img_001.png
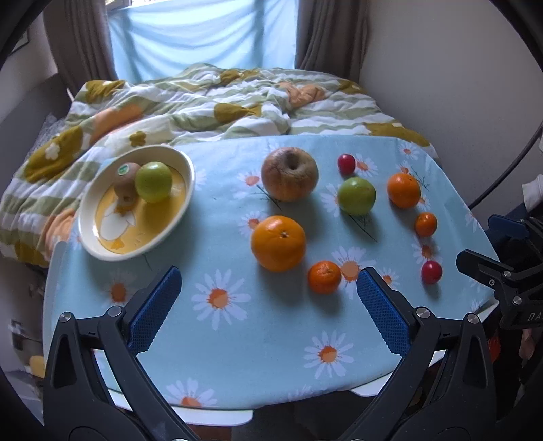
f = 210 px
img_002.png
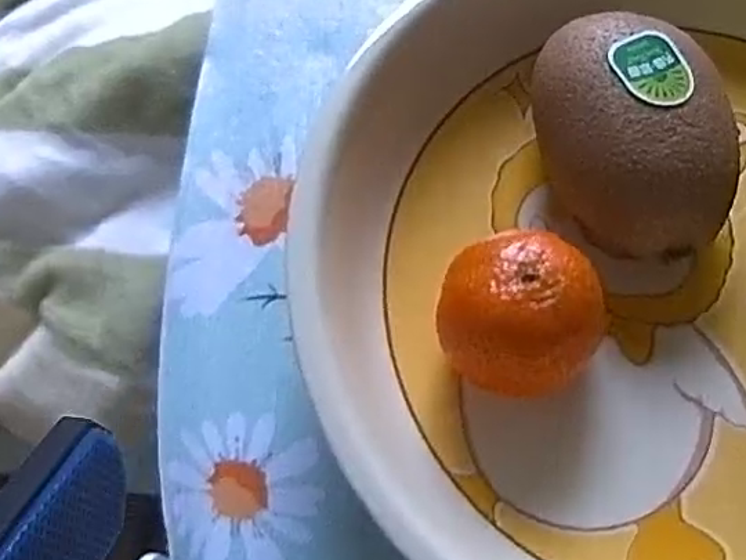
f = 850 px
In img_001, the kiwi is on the left.
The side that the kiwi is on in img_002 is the right.
